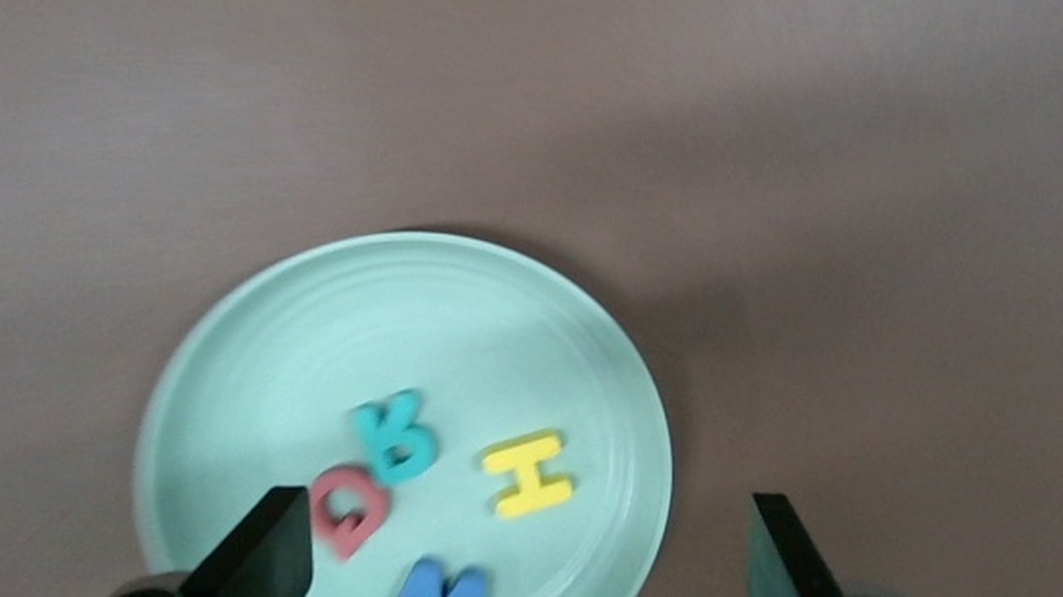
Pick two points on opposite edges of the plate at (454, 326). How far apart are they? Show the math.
True span ≈ 20.0 cm
Edge pixels: (136, 465), (671, 465)
Span in the image = 671 - 136 = 535 px
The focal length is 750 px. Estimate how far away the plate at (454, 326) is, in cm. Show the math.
Depth = focal length · true span / span in the image = 750 · 20.0 / 535 = 28.0 cm
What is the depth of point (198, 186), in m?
0.29
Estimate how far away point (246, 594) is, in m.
0.12
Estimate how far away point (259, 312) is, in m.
0.28
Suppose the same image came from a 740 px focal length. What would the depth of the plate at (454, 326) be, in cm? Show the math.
Depth = focal length · true span / span in the image = 740 · 20.0 / 535 = 27.7 cm
